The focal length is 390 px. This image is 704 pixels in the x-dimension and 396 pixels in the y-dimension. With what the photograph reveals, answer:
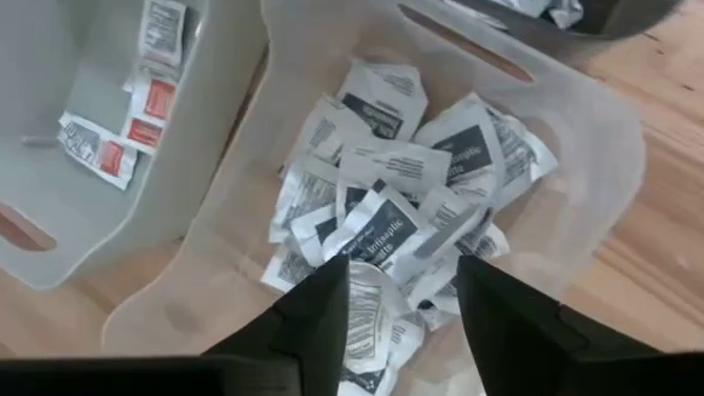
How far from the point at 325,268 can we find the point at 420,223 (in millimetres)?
91

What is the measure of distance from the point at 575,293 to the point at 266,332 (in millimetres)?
172

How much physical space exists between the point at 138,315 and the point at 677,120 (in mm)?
326

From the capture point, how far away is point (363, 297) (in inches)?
7.33

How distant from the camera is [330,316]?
78mm

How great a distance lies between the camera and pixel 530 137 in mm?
179

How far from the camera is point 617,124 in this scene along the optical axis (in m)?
0.173

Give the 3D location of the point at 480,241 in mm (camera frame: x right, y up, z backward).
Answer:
(61, -20, -182)

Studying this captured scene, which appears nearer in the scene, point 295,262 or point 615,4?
point 615,4

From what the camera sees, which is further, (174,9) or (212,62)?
(174,9)

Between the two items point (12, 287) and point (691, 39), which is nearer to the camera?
point (691, 39)

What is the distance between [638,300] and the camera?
17.5cm

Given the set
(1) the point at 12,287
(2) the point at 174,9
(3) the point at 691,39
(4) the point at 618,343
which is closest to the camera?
(4) the point at 618,343

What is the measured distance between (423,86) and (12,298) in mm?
342

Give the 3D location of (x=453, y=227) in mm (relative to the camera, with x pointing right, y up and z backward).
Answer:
(46, -13, -178)

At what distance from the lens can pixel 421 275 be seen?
179 mm

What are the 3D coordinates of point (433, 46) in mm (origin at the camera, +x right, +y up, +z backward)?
(41, 75, -195)

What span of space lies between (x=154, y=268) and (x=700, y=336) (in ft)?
1.002

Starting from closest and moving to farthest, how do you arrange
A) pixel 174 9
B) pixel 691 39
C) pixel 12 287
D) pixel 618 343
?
pixel 618 343 → pixel 691 39 → pixel 174 9 → pixel 12 287

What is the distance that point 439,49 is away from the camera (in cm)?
19.4

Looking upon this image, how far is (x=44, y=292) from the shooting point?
300mm

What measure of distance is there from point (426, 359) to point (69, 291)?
258 millimetres

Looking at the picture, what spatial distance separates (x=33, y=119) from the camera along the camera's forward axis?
0.848 feet
